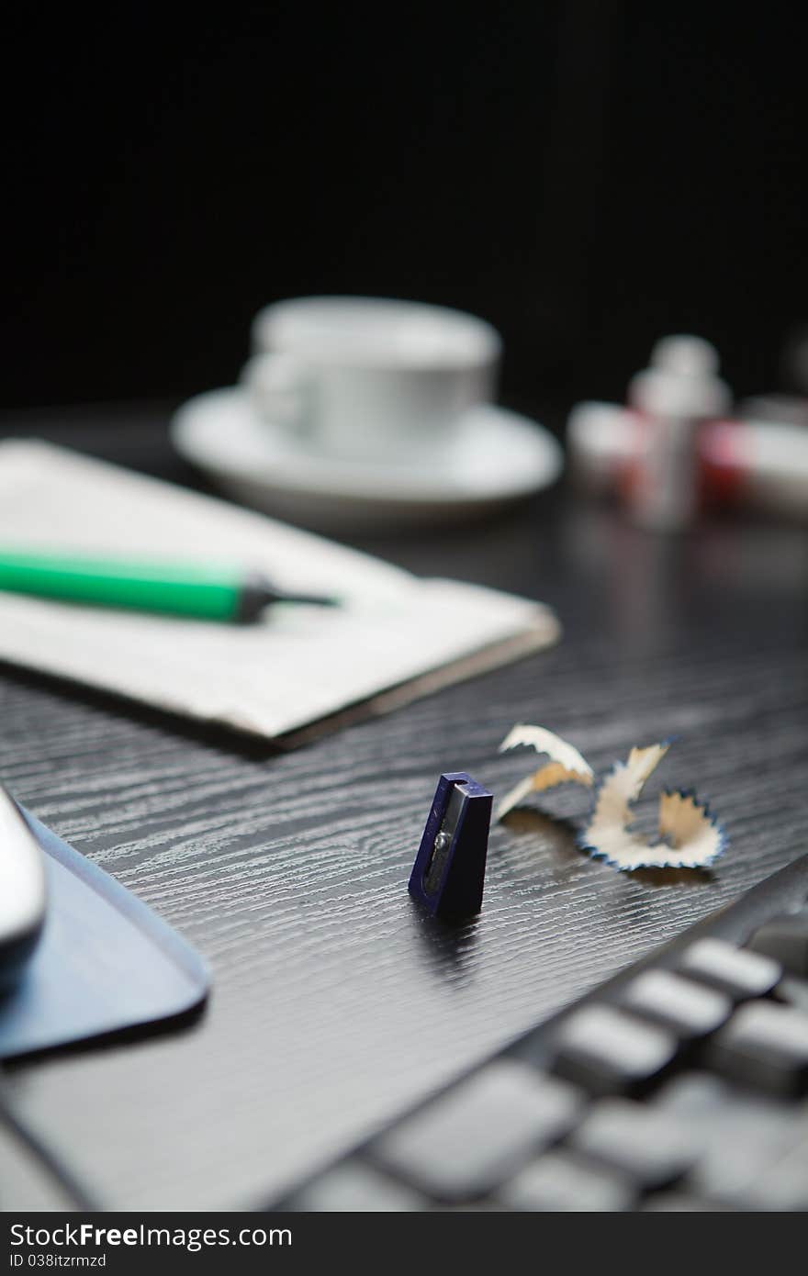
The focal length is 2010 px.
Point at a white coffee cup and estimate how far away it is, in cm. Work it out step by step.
Pixel: (369, 374)
Edges: (244, 372), (494, 374)
Size in pixels = √((494 − 244)² + (374 − 372)²) = 250 px
Real size ≈ 8.2 cm
Distance = focal length × real size ÷ size in pixels = 2010 × 8.2 ÷ 250 = 65.9 cm
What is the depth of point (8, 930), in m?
0.347
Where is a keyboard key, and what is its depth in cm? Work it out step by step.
Pixel: (480, 1131)
Edges: (391, 1169), (575, 1090)
Size in pixels = √((575 − 391)² + (1169 − 1090)²) = 200 px
Real size ≈ 3.2 cm
Distance = focal length × real size ÷ size in pixels = 2010 × 3.2 ÷ 200 = 32.2 cm
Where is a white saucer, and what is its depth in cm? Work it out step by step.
Pixel: (366, 486)
Edges: (179, 452), (555, 478)
Size in pixels = √((555 − 179)² + (478 − 452)²) = 377 px
Real size ≈ 12.2 cm
Distance = focal length × real size ÷ size in pixels = 2010 × 12.2 ÷ 377 = 65.0 cm
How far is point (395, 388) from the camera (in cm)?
65.4
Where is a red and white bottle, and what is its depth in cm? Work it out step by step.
Pixel: (671, 430)
Edges: (656, 530), (687, 336)
Size in pixels = √((687 − 656)² + (530 − 336)²) = 196 px
Real size ≈ 6.7 cm
Distance = focal length × real size ÷ size in pixels = 2010 × 6.7 ÷ 196 = 68.7 cm
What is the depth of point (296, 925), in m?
0.394
